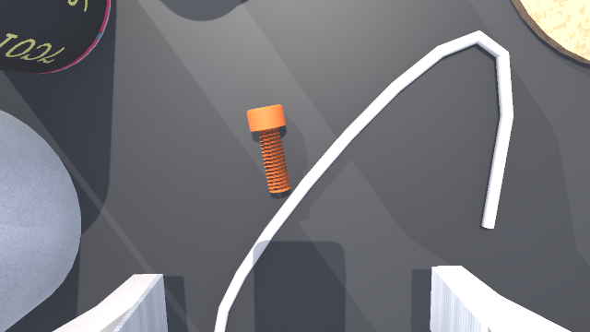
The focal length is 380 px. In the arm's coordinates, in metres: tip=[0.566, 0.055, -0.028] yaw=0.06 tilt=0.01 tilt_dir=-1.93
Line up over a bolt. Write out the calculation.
Bolt: pixel (271, 144)
Where the gripper would land: (297, 271)
Offset right in the image ≈ -0.007 m
Offset up in the image ≈ 0.050 m
Image right, in the arm's axes = (cos(yaw), sin(yaw)) = (cos(0.06), sin(0.06)) = (0.998, 0.060)
Image up, in the arm's axes = (-sin(yaw), cos(yaw)) = (-0.060, 0.998)
Move = offset right × image right + offset up × image up = -0.007 × (0.998, 0.060) + 0.050 × (-0.060, 0.998) = (-0.010, 0.049) m
Target = tip + move = (0.566, 0.055) + (-0.010, 0.049) = (0.556, 0.104) m
Distance to move = √((-0.010)² + 0.049²) = 0.050 m
Lined up to begin with (within 0.02 m)? 0.050 ≥ 0.02, so no
